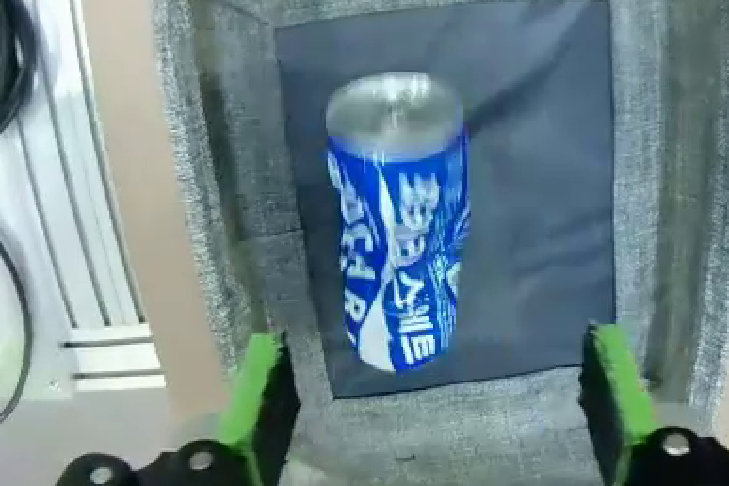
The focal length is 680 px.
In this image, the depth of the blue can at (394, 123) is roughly 28.7 cm.
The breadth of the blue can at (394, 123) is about 5.7 cm.
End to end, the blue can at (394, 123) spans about 13.7 cm.
